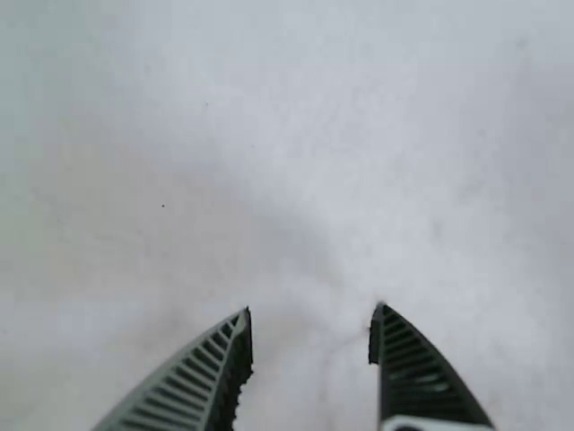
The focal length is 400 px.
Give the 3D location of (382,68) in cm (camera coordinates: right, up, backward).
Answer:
(3.3, 5.3, -14.3)

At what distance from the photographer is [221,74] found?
14.0 cm

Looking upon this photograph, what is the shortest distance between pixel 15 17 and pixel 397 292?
0.162 metres

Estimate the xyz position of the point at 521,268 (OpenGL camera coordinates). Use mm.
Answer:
(86, -19, -149)

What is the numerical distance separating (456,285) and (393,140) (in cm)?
5.8

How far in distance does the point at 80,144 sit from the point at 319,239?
0.089 metres

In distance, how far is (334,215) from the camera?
0.474 ft

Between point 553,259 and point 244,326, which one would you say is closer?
point 244,326

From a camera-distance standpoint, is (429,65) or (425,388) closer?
(425,388)

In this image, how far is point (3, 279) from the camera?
14.0 centimetres

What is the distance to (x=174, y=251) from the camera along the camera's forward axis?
0.142m

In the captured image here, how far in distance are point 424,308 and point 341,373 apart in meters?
0.038

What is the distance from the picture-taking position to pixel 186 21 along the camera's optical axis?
138mm

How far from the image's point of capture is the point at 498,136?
0.480ft

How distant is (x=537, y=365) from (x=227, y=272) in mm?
121

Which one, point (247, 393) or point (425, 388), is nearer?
point (425, 388)

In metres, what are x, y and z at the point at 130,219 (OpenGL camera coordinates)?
(-0.054, -0.001, -0.141)

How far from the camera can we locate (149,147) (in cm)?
14.0

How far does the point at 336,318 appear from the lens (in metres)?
0.146

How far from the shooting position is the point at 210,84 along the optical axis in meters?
0.140

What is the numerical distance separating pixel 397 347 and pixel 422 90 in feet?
0.298
